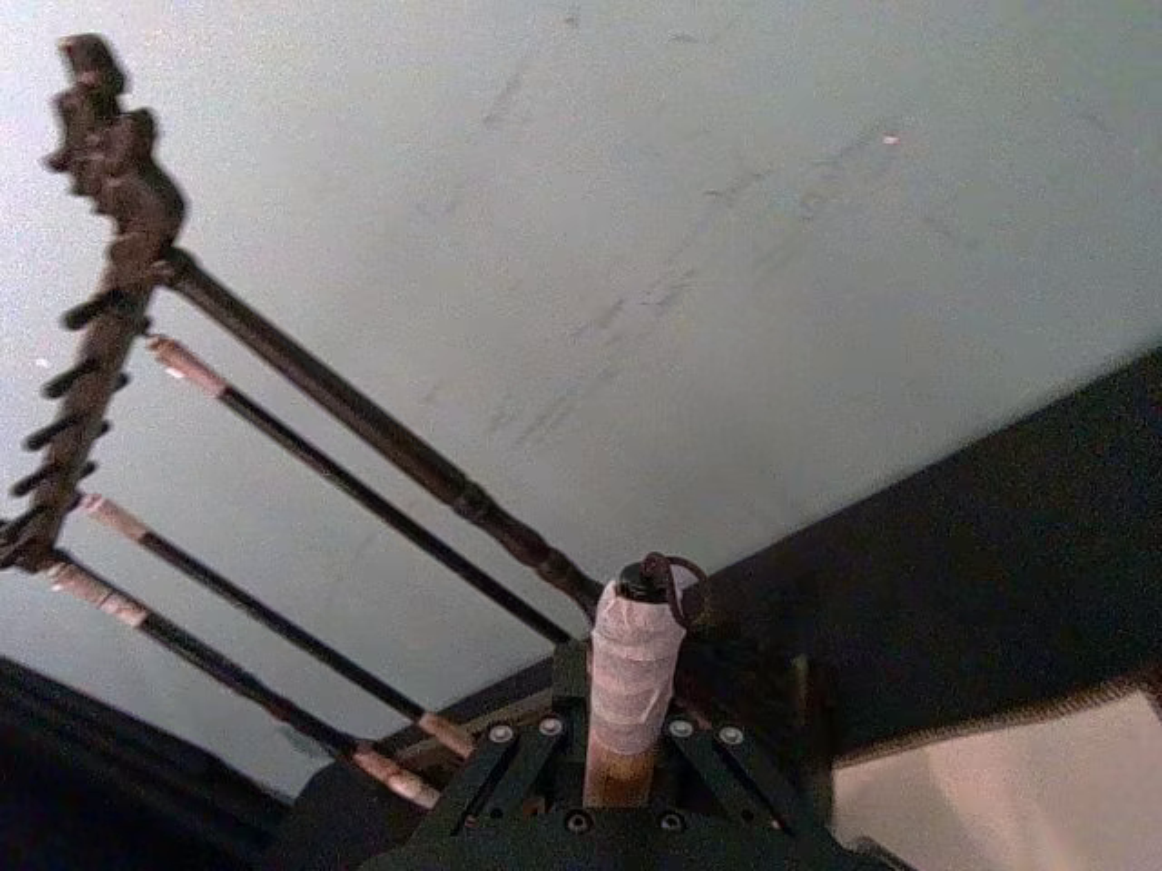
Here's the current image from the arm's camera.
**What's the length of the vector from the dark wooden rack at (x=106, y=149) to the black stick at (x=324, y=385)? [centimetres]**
8.8 centimetres

